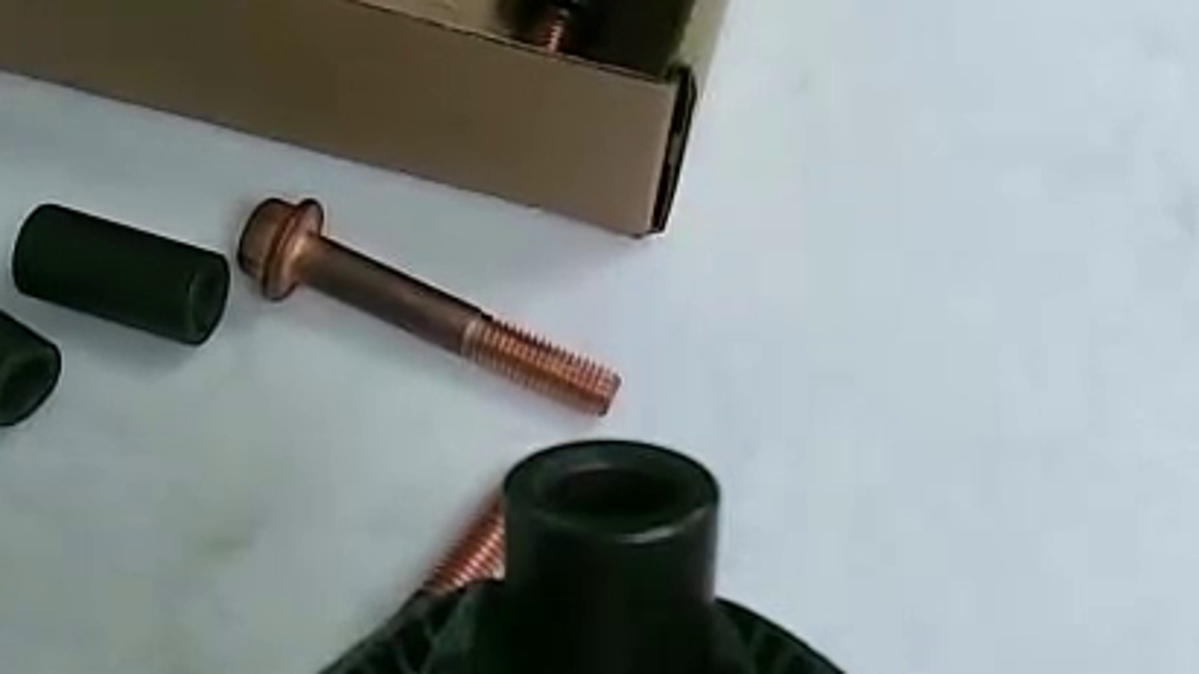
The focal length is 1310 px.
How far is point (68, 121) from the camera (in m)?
0.266
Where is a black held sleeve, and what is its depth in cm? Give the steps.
Pixel: (614, 558)
Opposite edges: (517, 657), (713, 657)
Size in the image = 713 - 517 = 196 px
Physical size: about 1.9 cm
Depth = focal length * physical size / size in the image = 1310 * 1.9 / 196 = 12.7 cm
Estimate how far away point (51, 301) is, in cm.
24.5
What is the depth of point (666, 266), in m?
0.265
